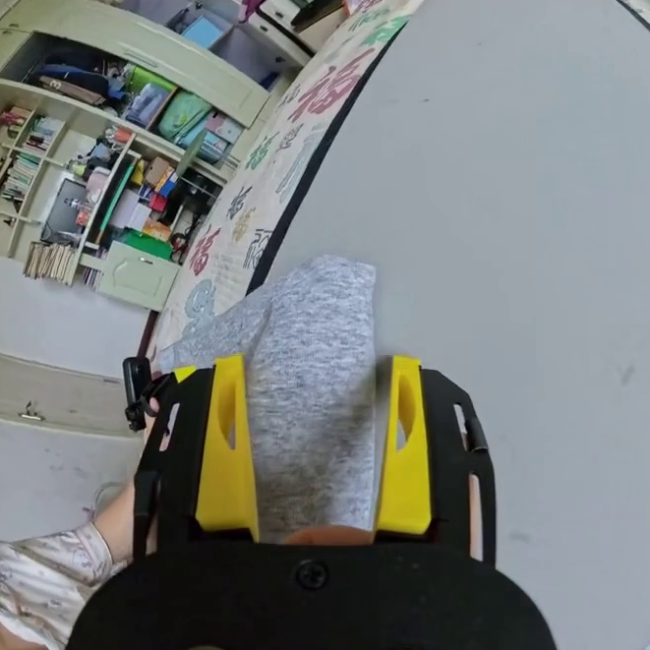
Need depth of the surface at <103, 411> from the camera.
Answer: 251.9 centimeters from the camera.
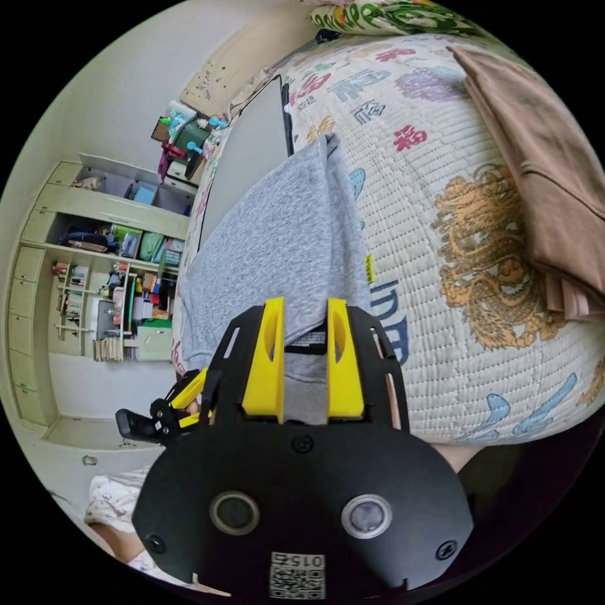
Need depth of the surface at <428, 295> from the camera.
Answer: 19.2 centimeters from the camera.
